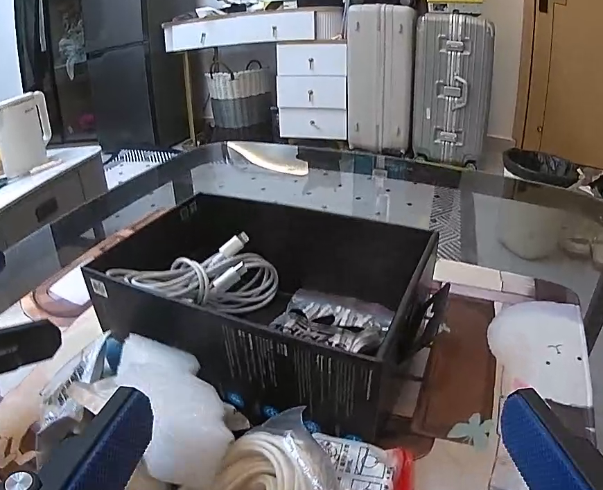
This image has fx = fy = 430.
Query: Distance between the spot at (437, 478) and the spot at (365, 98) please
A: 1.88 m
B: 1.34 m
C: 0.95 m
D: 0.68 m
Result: A
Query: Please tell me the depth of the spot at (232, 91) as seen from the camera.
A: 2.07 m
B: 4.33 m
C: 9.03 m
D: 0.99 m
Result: A
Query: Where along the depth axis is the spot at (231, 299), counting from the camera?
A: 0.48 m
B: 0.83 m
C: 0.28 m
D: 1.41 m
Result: C
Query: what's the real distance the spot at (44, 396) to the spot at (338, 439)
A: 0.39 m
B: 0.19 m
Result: B
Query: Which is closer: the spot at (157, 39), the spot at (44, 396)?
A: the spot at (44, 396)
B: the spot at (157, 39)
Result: A
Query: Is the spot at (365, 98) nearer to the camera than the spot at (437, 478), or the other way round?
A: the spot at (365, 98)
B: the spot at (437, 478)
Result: B
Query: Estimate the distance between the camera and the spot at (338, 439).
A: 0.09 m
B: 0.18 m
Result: B
